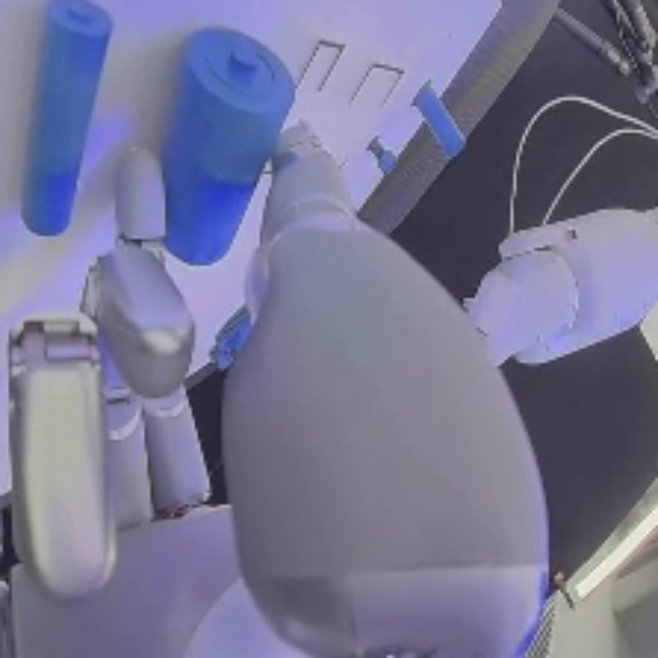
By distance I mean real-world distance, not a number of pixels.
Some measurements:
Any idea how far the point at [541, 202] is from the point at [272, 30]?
80.3 cm
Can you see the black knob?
no
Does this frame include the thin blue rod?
yes
